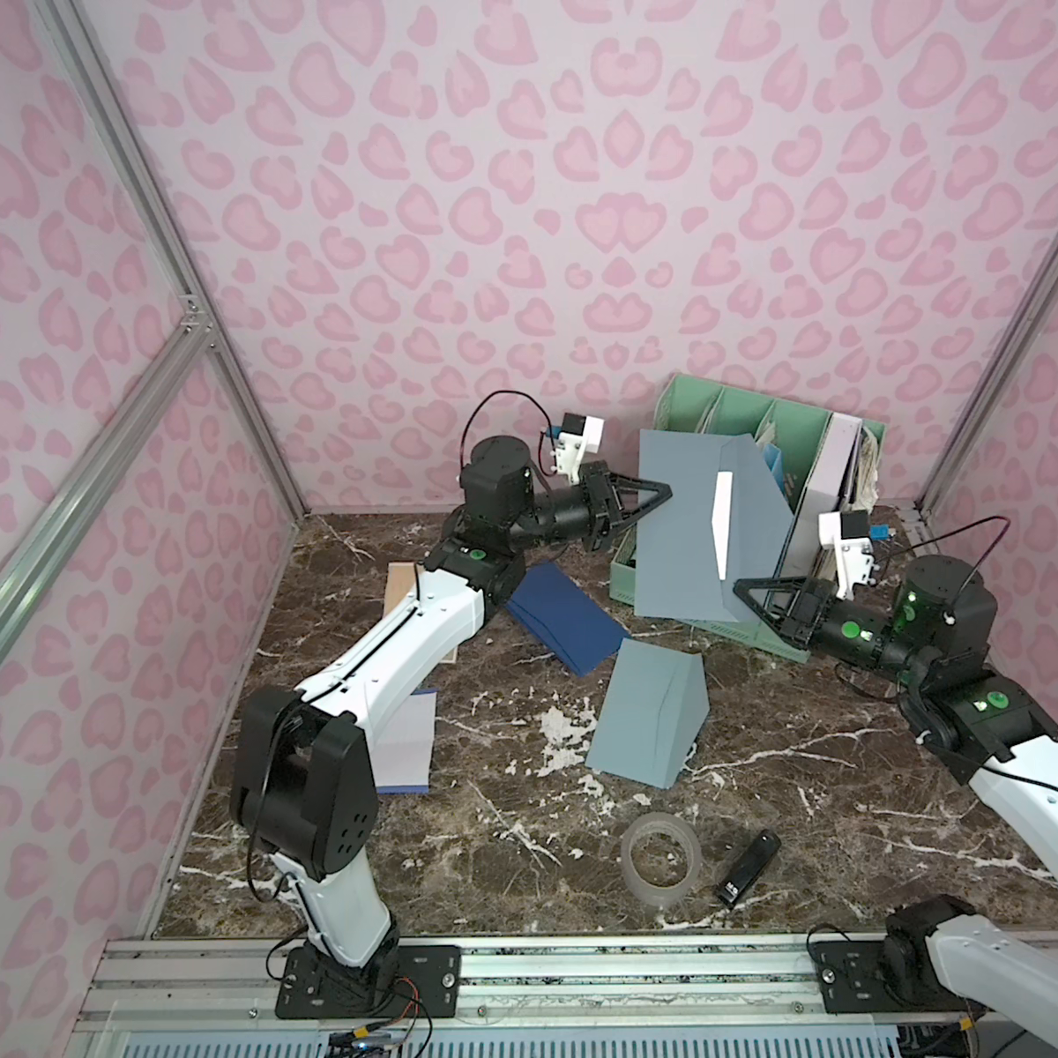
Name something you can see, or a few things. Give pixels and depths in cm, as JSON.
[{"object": "small black stapler", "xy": [747, 872], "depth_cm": 79.6}, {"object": "clear tape roll", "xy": [667, 822], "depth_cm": 82.7}]
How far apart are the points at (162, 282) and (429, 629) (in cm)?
70.9
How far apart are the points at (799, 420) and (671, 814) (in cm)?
60.6
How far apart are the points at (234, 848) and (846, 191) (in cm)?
116.9
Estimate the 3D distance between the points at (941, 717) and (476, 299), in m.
0.81
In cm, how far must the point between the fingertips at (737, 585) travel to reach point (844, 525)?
12.2
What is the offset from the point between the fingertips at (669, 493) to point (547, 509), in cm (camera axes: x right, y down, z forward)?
-13.2, 2.2, -5.0
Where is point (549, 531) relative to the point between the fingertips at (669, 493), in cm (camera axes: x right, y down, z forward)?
-13.0, 4.4, -4.6
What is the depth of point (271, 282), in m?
0.94
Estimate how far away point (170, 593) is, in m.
0.92
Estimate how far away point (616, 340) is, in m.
1.03
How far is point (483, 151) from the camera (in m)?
0.84
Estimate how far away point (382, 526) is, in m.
1.22
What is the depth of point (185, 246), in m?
0.89
